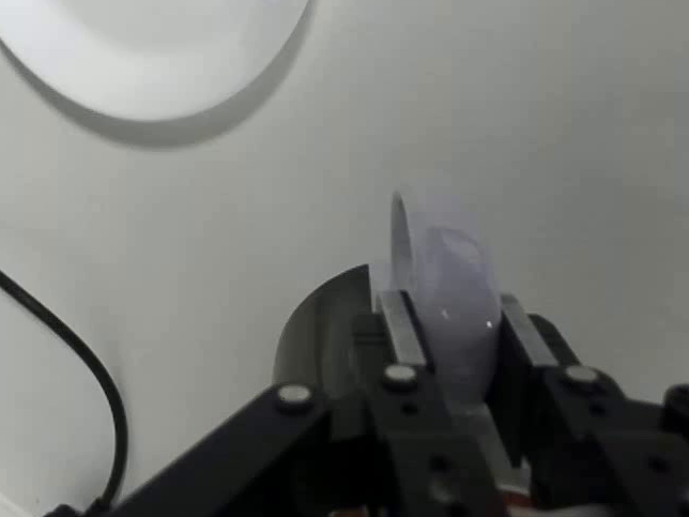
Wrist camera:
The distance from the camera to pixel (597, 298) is 29.6 centimetres.
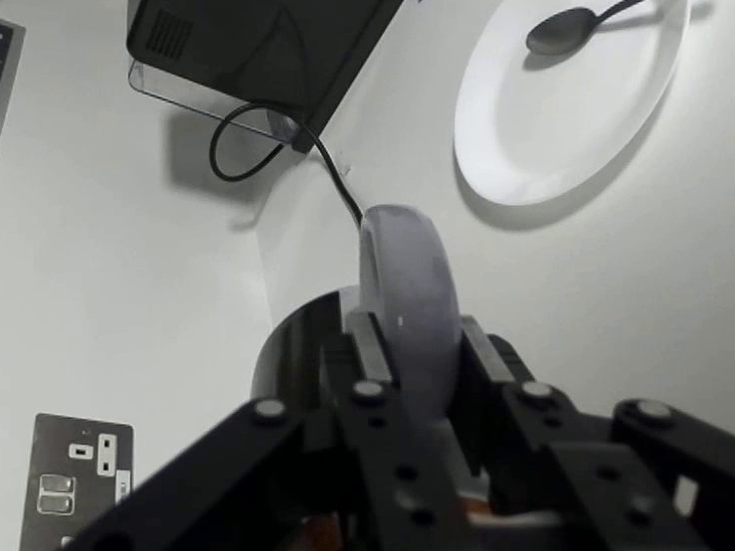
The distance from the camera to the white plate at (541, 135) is 48.2 centimetres.
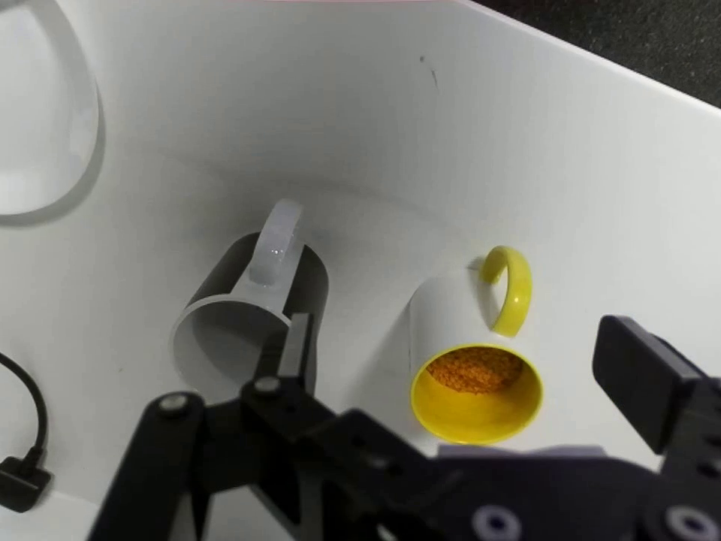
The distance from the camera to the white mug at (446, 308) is 33.9 centimetres.
